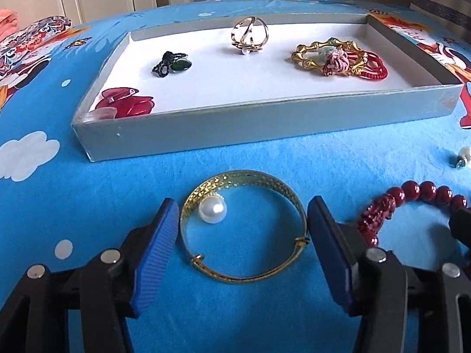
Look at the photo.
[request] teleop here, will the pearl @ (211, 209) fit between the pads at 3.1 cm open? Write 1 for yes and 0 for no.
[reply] 1
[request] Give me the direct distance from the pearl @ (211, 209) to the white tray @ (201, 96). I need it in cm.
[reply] 11
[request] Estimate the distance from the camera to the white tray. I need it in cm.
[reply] 21
